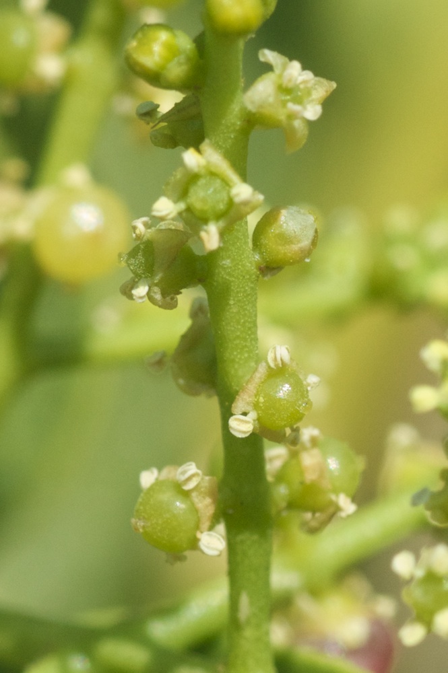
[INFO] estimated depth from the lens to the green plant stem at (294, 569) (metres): 0.07
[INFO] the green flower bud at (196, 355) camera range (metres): 0.05
